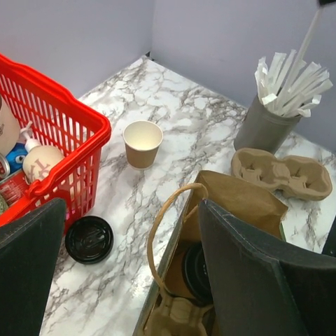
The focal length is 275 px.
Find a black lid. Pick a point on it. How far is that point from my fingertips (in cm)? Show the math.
Where the fingertips would meet: at (130, 205), depth: about 14.9 cm
Black lid: at (89, 239), depth: about 52.5 cm
Ahead = object depth - fingertip depth = 52.5 - 14.9 = 37.6 cm
Right of the fingertips: about -9.6 cm
Down from the fingertips: about 11.3 cm
Distance = sqrt(ahead^2 + right^2 + down^2) = sqrt(37.6^2 + (-9.6)^2 + 11.3^2) = 40.4 cm
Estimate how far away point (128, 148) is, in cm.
59.1
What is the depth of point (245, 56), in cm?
76.5
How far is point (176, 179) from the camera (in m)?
0.65
